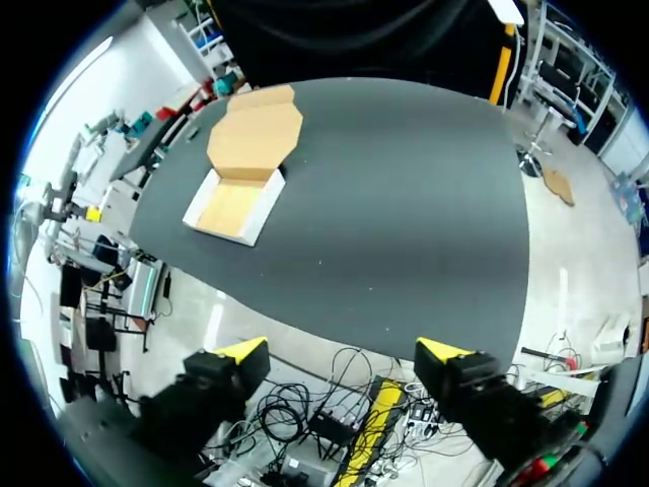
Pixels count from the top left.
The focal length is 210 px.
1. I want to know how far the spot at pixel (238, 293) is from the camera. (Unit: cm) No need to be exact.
34 cm
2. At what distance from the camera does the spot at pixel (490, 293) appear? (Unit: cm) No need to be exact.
26 cm
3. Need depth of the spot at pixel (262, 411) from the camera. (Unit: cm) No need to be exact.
82 cm
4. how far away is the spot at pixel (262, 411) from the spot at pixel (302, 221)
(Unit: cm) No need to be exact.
101 cm
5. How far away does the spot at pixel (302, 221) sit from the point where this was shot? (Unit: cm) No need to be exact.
35 cm
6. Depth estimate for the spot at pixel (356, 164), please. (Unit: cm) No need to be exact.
37 cm
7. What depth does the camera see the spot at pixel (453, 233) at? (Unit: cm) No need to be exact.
30 cm
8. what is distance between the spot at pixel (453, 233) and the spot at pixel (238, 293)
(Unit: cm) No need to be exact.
37 cm
